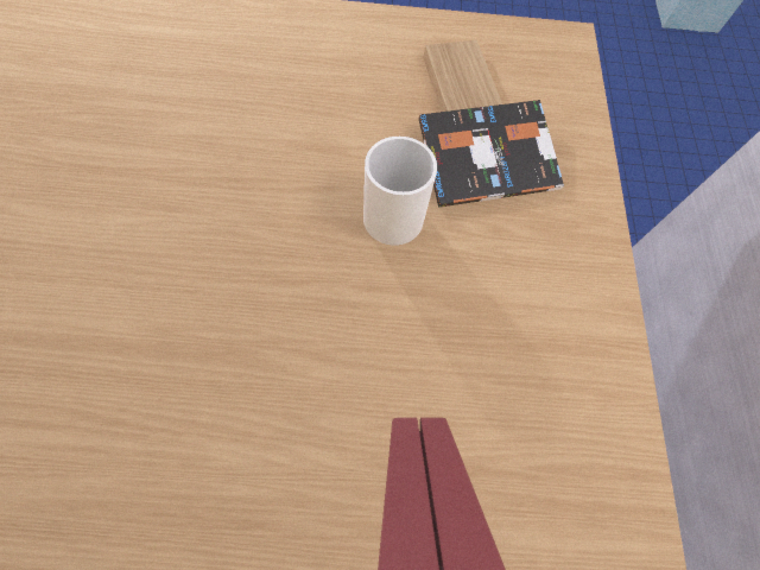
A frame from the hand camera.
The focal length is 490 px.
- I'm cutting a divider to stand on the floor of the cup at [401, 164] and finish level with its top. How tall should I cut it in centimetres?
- approximately 6.4 centimetres
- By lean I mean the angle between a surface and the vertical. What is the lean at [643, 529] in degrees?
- approximately 90°
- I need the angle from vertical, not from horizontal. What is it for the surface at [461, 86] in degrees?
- approximately 90°
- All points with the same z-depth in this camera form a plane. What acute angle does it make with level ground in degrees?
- approximately 24°
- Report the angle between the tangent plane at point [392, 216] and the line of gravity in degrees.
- approximately 0°
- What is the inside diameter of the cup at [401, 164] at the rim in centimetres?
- approximately 4.7 centimetres
